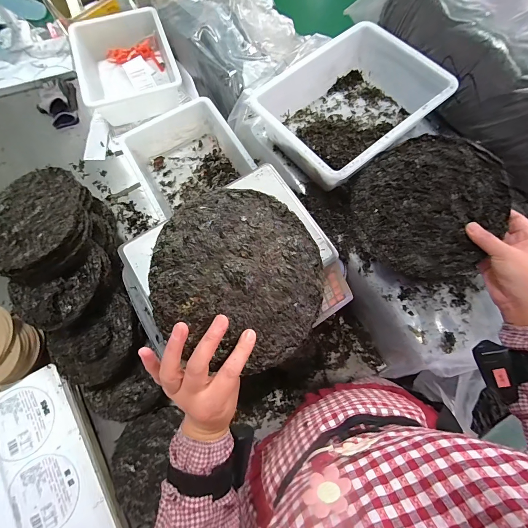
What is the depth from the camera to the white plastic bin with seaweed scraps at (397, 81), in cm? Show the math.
Edges: (282, 151), (415, 49)
Actual size parallel to the image plane ≈ 38.1 cm
Apparent size = √((415 - 282)² + (151 - 49)²) = 168 px
Focal length ≈ 290 px
Depth = focal length · actual size / apparent size = 290 · 38.1 / 168 = 65.8 cm
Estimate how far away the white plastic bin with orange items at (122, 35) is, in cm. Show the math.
Edges: (116, 13), (141, 121)
Actual size parallel to the image plane ≈ 35.7 cm
Apparent size = √((141 - 116)² + (121 - 13)²) = 111 px
Depth = focal length · actual size / apparent size = 290 · 35.7 / 111 = 93.3 cm
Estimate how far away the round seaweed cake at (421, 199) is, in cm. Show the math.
Edges: (349, 207), (512, 207)
Actual size parallel to the image plane ≈ 23.6 cm
Apparent size = 512 - 349 = 163 px
Depth = focal length · actual size / apparent size = 290 · 23.6 / 163 = 42.0 cm
